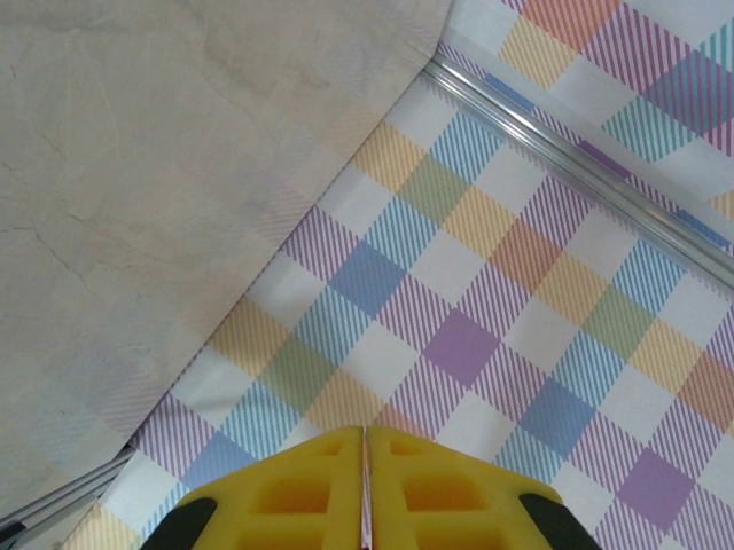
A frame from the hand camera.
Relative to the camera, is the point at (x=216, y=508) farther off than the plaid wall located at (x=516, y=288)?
No.
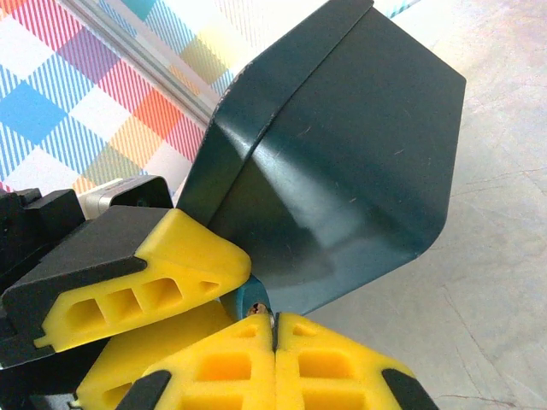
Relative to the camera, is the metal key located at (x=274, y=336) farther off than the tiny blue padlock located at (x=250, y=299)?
No.
